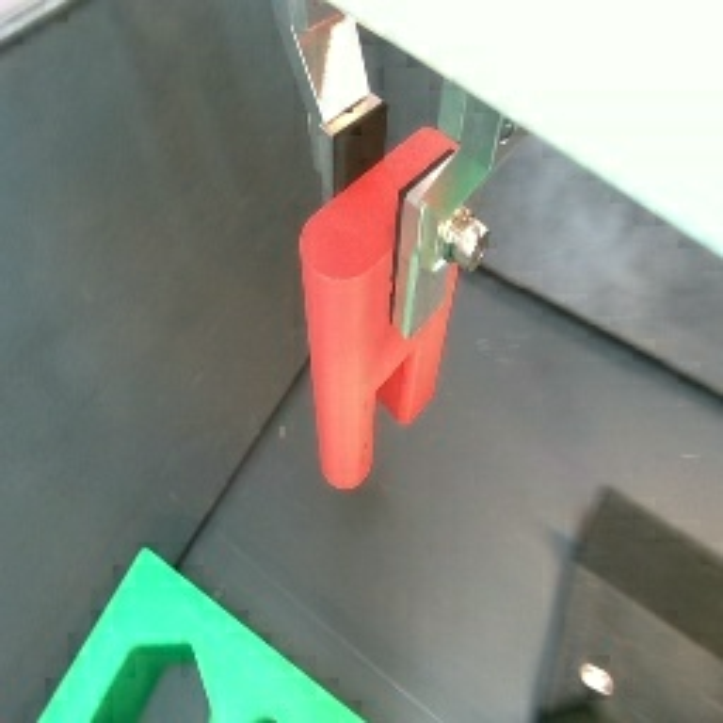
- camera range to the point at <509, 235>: 36.7 cm
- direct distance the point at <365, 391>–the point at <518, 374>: 21.4 cm
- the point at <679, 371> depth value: 33.3 cm
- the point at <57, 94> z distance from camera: 23.1 cm
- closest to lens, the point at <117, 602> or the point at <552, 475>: the point at <117, 602>
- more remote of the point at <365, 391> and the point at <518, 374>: the point at <518, 374>
